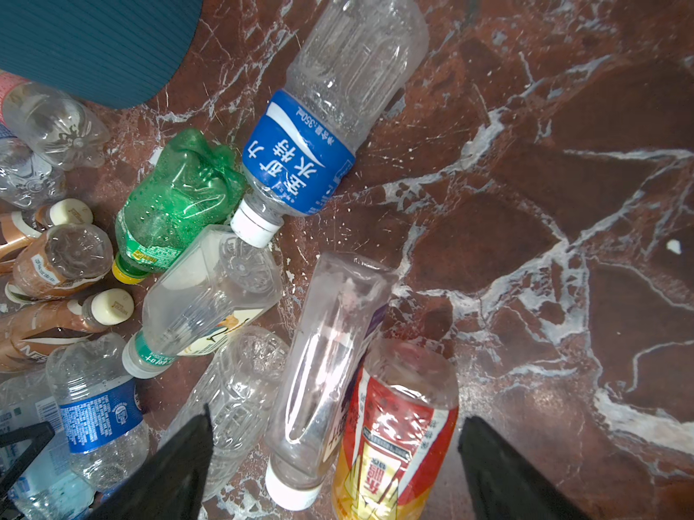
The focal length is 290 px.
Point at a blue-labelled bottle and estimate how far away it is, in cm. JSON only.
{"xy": [365, 47], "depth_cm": 15.6}
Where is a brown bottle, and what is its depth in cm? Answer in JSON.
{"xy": [15, 343], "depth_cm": 28.6}
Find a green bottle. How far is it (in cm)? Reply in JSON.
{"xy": [188, 196], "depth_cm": 20.5}
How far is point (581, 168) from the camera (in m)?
0.17
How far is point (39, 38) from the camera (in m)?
0.21
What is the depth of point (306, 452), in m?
0.17
